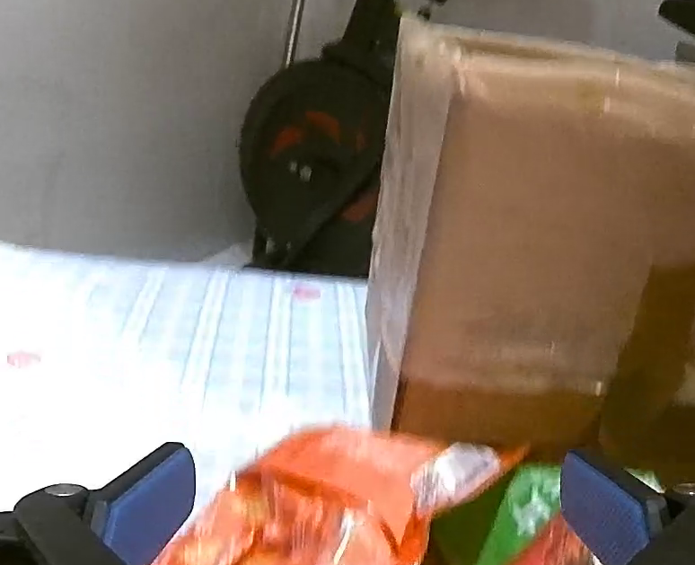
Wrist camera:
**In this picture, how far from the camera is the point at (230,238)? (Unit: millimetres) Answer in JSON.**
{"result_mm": 1553}

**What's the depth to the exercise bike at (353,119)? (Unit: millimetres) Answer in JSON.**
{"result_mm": 1245}

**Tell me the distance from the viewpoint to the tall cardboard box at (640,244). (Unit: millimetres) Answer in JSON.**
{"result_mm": 224}

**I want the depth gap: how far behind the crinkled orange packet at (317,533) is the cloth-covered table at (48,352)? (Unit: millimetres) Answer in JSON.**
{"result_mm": 144}

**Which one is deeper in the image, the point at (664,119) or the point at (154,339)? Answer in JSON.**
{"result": "point at (154,339)"}

